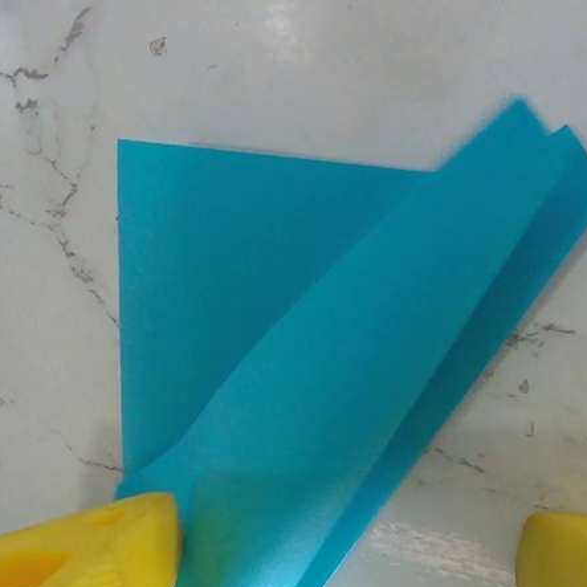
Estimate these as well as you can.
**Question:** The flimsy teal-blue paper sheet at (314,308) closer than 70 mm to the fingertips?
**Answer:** Yes

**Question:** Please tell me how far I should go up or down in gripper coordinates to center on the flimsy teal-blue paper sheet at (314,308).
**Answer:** 36 mm up

